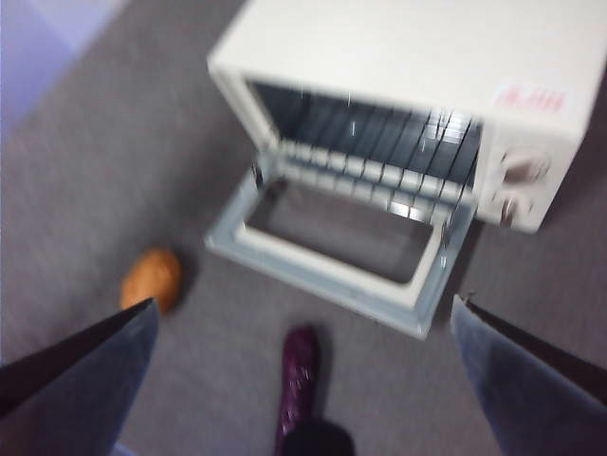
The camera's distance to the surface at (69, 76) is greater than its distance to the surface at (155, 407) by 29 cm.
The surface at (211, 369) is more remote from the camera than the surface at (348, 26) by 10 cm.
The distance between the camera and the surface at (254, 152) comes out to 63 cm.
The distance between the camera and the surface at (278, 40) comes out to 43 cm.
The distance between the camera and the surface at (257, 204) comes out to 59 cm.
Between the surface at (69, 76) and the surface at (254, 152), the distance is 44 cm.
